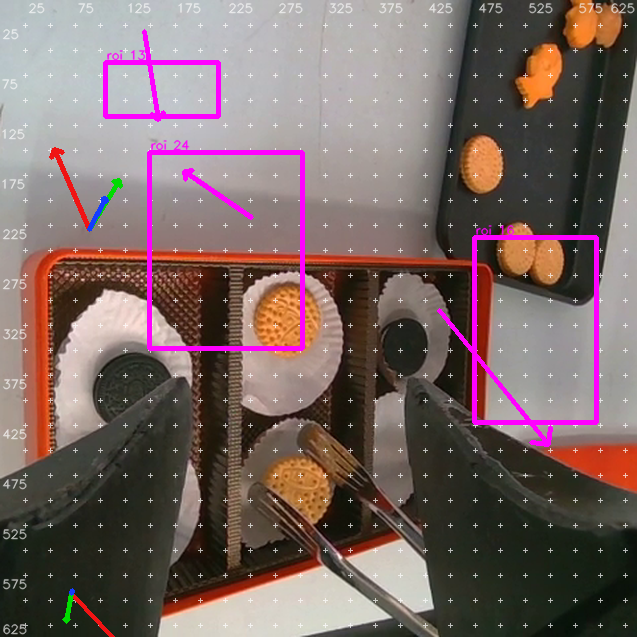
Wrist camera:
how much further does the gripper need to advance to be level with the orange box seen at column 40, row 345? The fingertips would come level with the orange box seen at column 40, row 345 after a forward move of 8.4 cm.
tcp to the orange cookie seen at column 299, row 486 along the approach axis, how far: The forward distance from the fingertips along the approach axis to the orange cookie seen at column 299, row 486 is 8.2 cm.
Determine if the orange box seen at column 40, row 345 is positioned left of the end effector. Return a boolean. True
